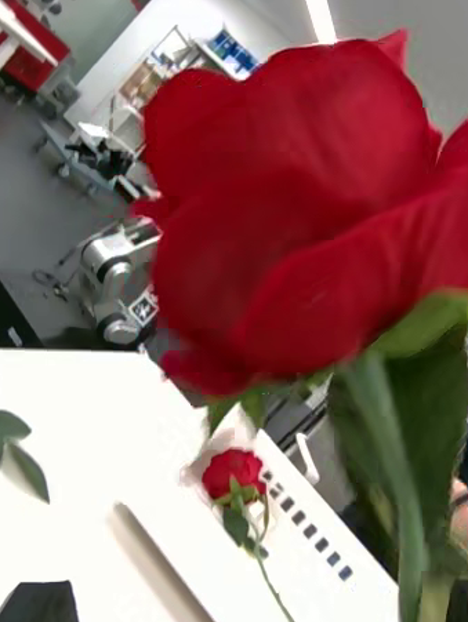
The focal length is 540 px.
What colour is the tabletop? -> White
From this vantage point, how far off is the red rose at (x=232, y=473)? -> 0.75 meters
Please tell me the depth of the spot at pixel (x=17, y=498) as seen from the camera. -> 0.51 meters
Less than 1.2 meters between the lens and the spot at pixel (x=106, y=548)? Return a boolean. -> True
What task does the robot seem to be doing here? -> Handling artificial flowers
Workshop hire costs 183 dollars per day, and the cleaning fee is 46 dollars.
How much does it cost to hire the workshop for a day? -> Hiring the workshop costs 183 dollars per day.
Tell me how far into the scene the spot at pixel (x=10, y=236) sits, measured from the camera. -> 3.10 meters
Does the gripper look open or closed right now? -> Open
